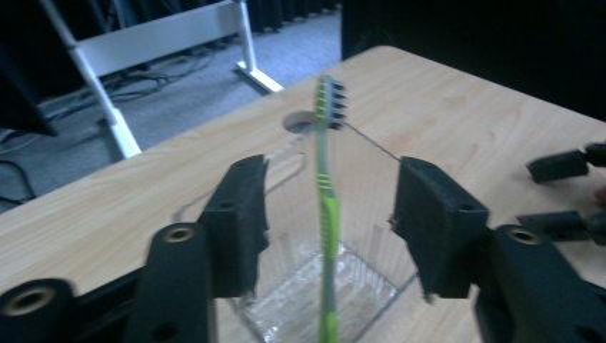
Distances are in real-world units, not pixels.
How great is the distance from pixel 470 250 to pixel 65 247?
328mm

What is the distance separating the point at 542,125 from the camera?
35.6 cm

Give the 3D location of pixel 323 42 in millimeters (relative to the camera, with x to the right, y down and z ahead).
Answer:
(135, -846, 2020)

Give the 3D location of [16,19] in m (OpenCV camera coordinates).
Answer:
(-1.350, -0.719, 1.457)

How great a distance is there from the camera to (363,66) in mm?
487

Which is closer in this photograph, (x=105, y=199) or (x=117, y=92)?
(x=105, y=199)

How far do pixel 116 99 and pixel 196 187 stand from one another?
1.670 m

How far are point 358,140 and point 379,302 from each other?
11.9cm

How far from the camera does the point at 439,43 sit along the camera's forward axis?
1084 mm

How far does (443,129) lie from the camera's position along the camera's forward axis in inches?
14.20

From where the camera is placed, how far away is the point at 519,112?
37.6cm

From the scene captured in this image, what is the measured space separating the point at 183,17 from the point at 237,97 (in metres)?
0.429

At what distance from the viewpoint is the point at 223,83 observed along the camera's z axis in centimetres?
171.7

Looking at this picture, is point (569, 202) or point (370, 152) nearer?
point (370, 152)

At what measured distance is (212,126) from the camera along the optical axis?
1.301 ft

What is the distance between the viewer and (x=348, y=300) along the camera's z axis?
224 millimetres

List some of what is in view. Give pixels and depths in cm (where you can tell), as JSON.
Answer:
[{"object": "cup", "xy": [370, 296], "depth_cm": 22.4}, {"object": "toothbrush", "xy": [326, 207]}]

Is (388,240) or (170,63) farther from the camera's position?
(170,63)
